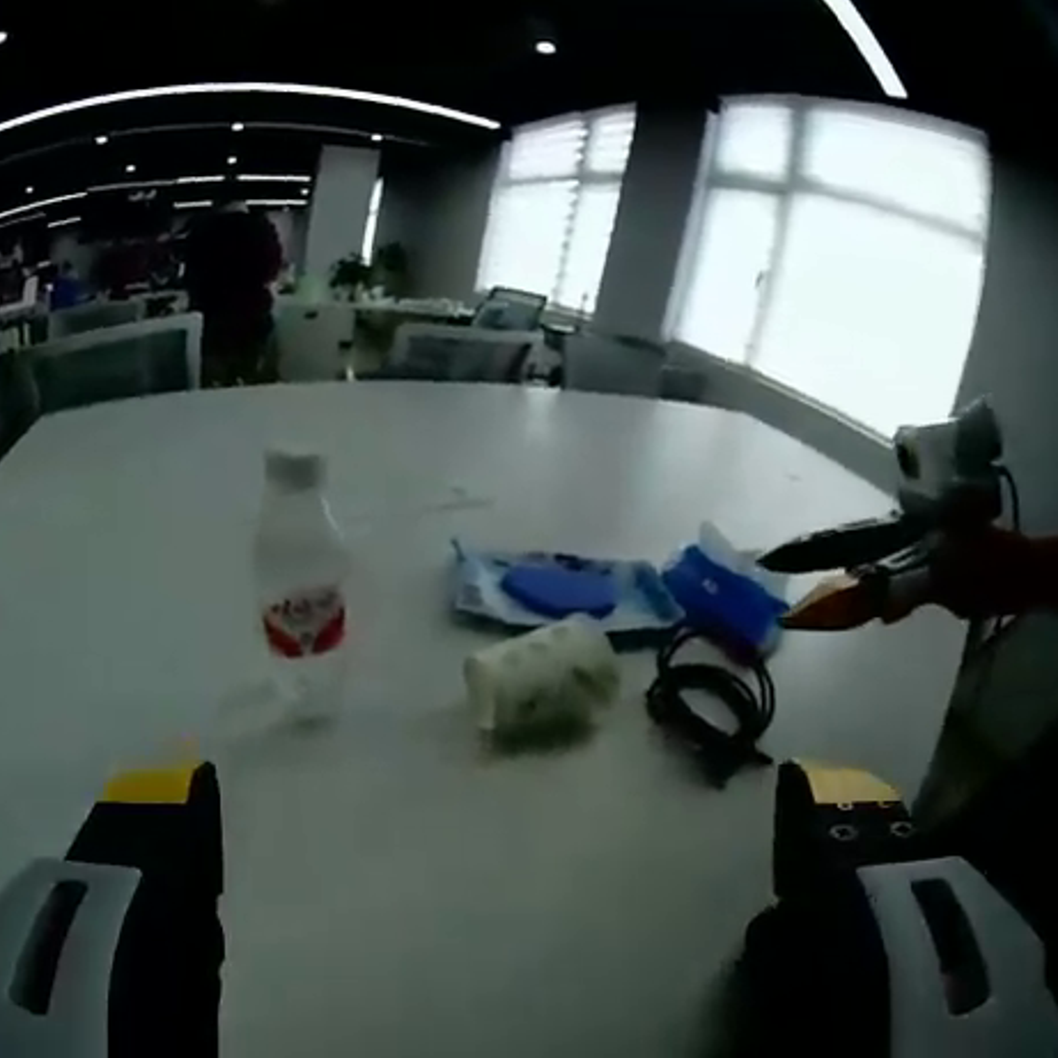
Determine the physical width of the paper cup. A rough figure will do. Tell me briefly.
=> That'd be about 10 cm.
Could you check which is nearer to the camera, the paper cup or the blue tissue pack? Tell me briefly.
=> The paper cup, by the look of it.
